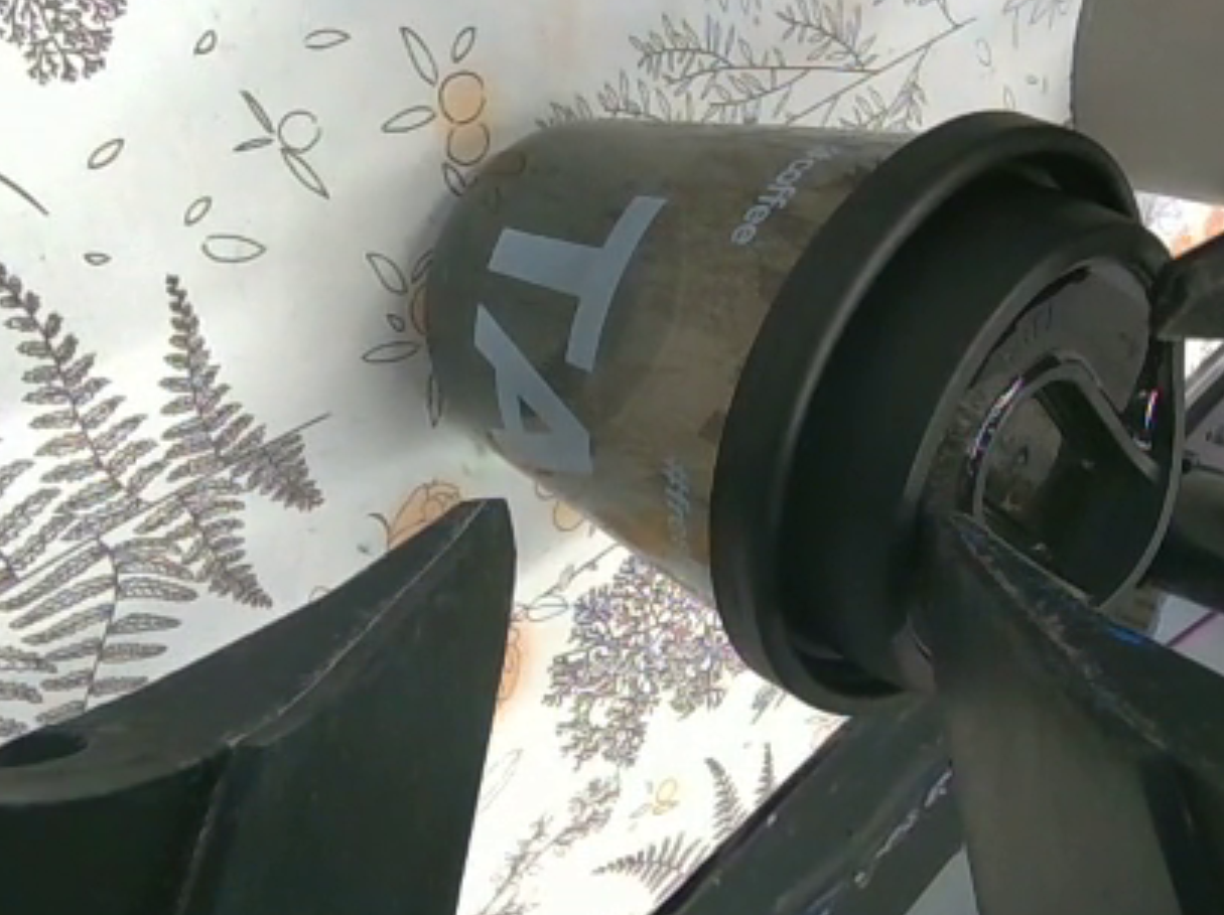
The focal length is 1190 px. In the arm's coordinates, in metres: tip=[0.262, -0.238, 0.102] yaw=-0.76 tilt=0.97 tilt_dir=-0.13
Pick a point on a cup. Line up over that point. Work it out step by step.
Cup: pixel (581, 366)
Where the gripper would land: (711, 534)
Gap right in the image ≈ 0.009 m, after correcting for the viewing angle (in raw pixels, the point is left of the landing spot)
Gap up in the image ≈ 0.012 m
Image right, in the arm's axes = (cos(yaw), sin(yaw)) = (cos(-0.76), sin(-0.76)) = (0.725, -0.689)
Image up, in the arm's axes = (-sin(yaw), cos(yaw)) = (0.689, 0.725)
Move = gap right × image right + gap up × image up = 0.009 × (0.725, -0.689) + 0.012 × (0.689, 0.725) = (0.015, 0.002) m
Goal = tip + move = (0.262, -0.238) + (0.015, 0.002) = (0.277, -0.236) m
Length of the move = √(0.015² + 0.002²) = 0.015 m
Lined up already (within 0.02 m)? 0.015 < 0.02, so yes
